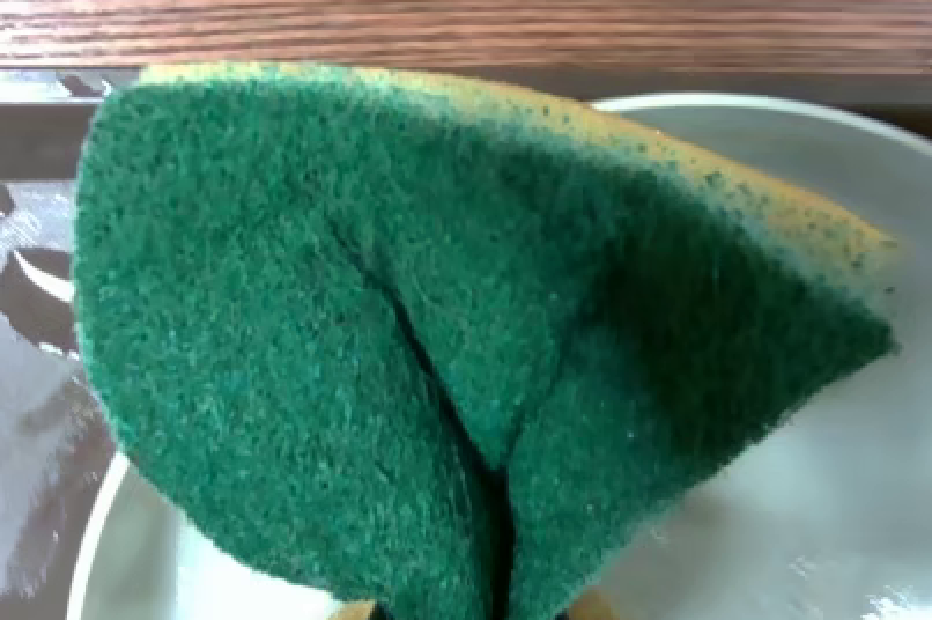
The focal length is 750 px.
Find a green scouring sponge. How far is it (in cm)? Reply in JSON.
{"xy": [463, 311], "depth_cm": 7.2}
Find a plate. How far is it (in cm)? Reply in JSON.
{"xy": [854, 616], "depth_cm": 14.7}
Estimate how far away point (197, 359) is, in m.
0.076
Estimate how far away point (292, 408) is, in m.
0.075
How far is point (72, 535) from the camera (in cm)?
12.5
